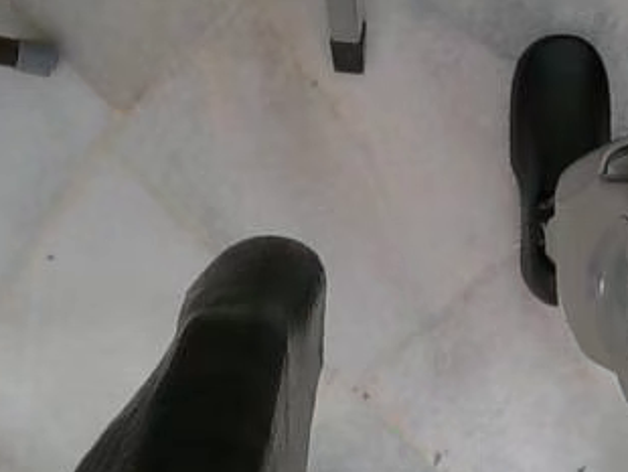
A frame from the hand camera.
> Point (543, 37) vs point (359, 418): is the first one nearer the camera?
yep
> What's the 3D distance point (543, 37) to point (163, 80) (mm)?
286 millimetres
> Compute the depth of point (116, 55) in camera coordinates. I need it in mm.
639 millimetres
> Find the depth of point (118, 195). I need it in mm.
665 millimetres
